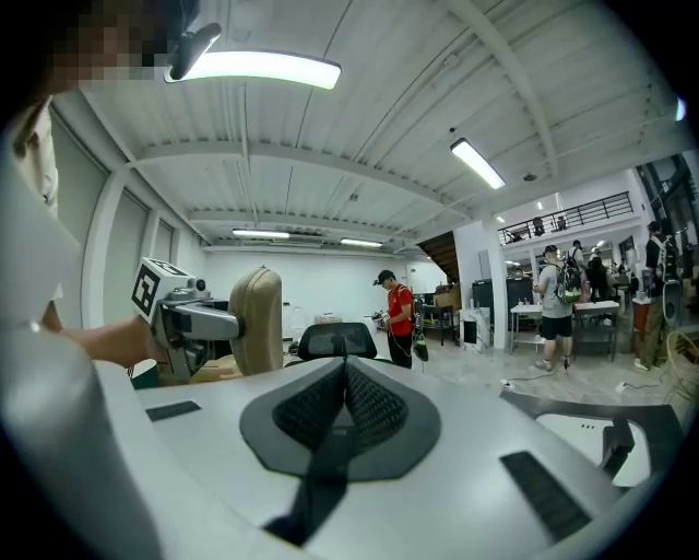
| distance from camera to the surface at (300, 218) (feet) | 10.8 |
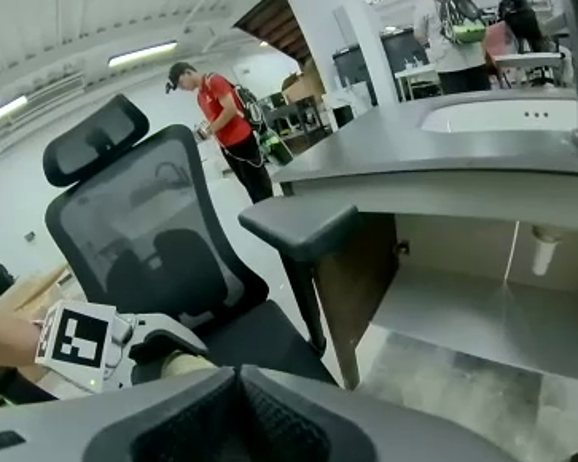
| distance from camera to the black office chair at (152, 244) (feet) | 1.9 |
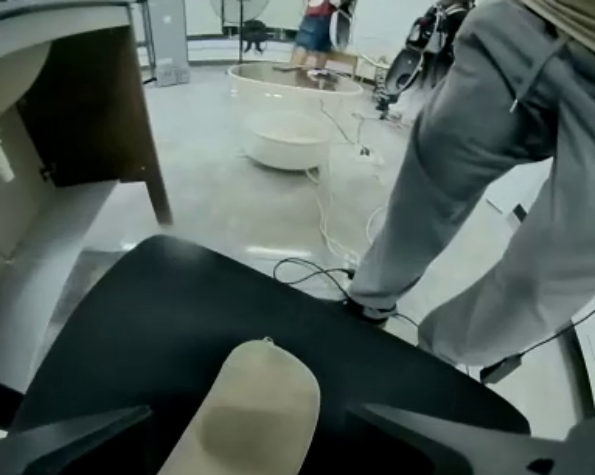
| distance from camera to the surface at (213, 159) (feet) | 4.0 |
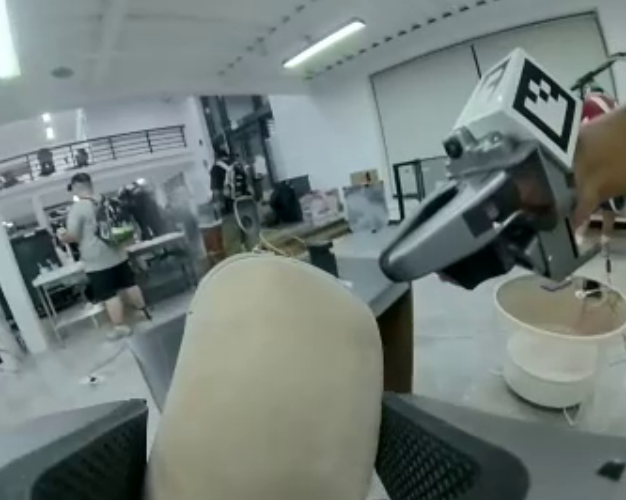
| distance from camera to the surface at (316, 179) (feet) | 18.7 |
